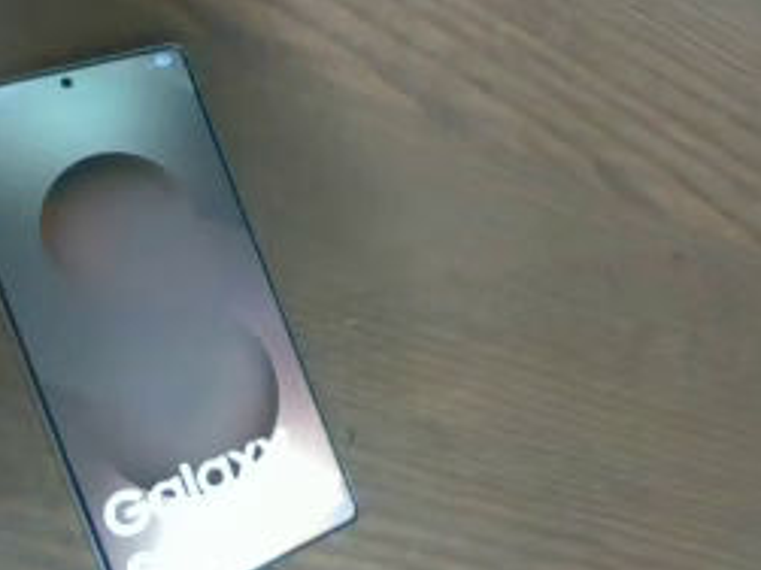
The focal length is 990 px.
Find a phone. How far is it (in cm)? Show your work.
Position in the image: (86, 162)
Edges: (27, 370), (268, 279)
Apparent span = sqrt((268 - 27)**2 + (370 - 279)**2) = 258 px
Real span ~ 7.5 cm
Depth = focal length * real span / apparent span = 990 * 7.5 / 258 = 28.8 cm
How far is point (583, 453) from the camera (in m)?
0.373
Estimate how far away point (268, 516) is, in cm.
29.8
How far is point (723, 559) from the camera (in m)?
0.398
